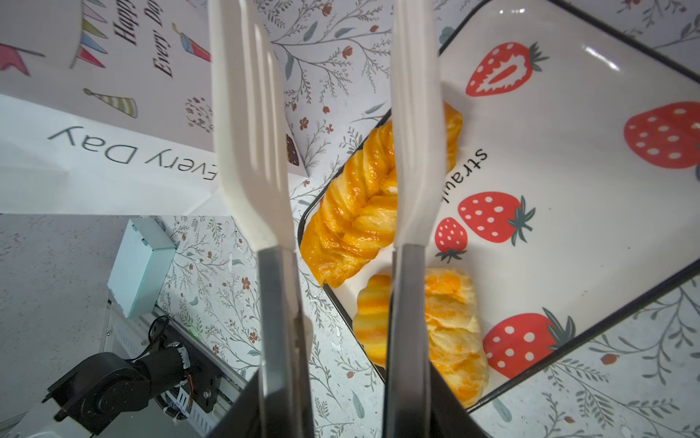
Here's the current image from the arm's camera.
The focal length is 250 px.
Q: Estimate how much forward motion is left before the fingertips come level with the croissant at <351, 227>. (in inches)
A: 7.1
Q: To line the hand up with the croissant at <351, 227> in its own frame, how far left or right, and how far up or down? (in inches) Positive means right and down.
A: (0.3, 2.0)
